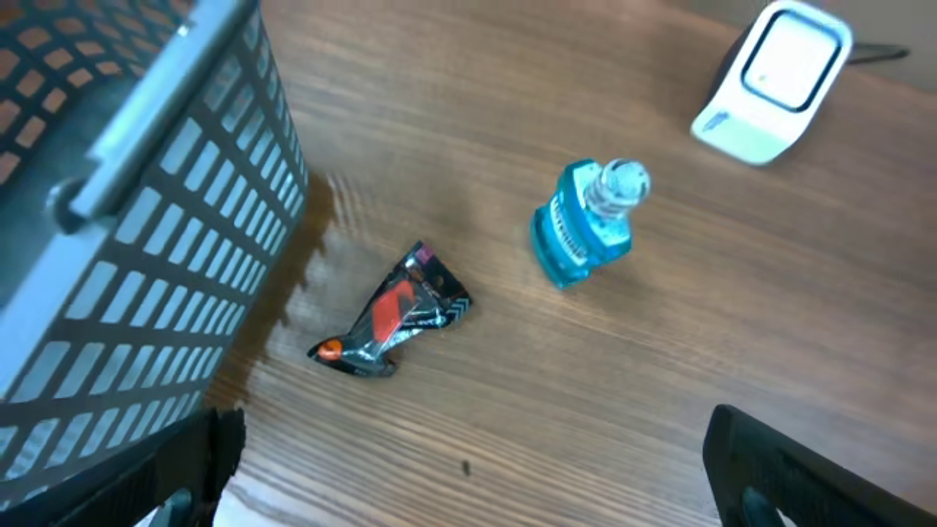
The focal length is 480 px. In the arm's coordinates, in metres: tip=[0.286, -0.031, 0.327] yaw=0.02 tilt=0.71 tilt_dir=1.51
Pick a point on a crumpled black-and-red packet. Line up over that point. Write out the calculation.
Crumpled black-and-red packet: at (391, 311)
Spot straight below the gripper: (438, 396)
Offset right in the image ≈ -0.044 m
Offset up in the image ≈ 0.072 m
Image right, in the arm's axes = (cos(yaw), sin(yaw)) = (cos(0.02), sin(0.02)) = (1.000, 0.020)
Image up, in the arm's axes = (-sin(yaw), cos(yaw)) = (-0.020, 1.000)
Move = offset right × image right + offset up × image up = -0.044 × (1.000, 0.020) + 0.072 × (-0.020, 1.000) = (-0.045, 0.071) m
New position = tip + move = (0.286, -0.031) + (-0.045, 0.071) = (0.241, 0.040) m
Length of the move = √((-0.045)² + 0.071²) = 0.084 m
Lined up already (within 0.02 m)? 0.084 ≥ 0.02, so no
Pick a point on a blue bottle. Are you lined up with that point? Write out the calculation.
Blue bottle: at (581, 232)
Spot straight below the gripper: (438, 396)
Offset right in the image ≈ 0.097 m
Offset up in the image ≈ 0.117 m
Image right, in the arm's axes = (cos(yaw), sin(yaw)) = (cos(0.02), sin(0.02)) = (1.000, 0.020)
Image up, in the arm's axes = (-sin(yaw), cos(yaw)) = (-0.020, 1.000)
Move = offset right × image right + offset up × image up = 0.097 × (1.000, 0.020) + 0.117 × (-0.020, 1.000) = (0.095, 0.119) m
New position = tip + move = (0.286, -0.031) + (0.095, 0.119) = (0.381, 0.088) m
Length of the move = √(0.095² + 0.119²) = 0.152 m
Lined up (within 0.02 m)? 0.152 ≥ 0.02, so no
